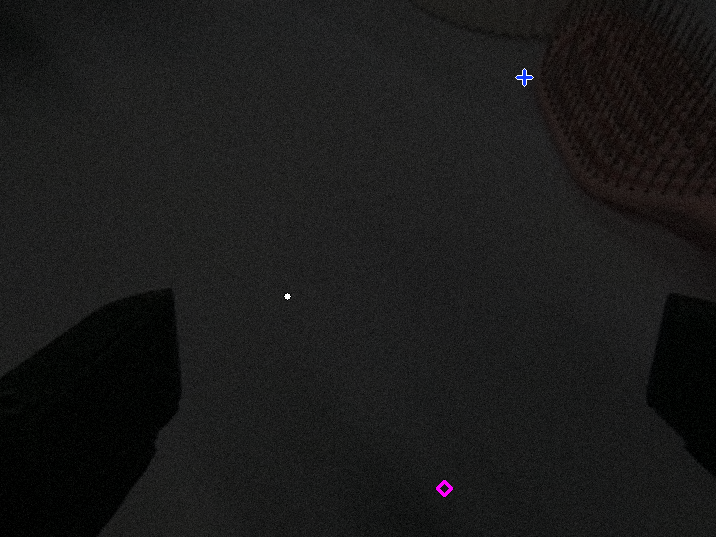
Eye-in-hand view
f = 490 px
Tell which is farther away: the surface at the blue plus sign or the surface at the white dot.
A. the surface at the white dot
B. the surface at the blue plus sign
B
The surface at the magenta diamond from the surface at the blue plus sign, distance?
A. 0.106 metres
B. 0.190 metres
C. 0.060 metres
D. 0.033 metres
B
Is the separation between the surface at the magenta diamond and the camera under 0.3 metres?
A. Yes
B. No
A
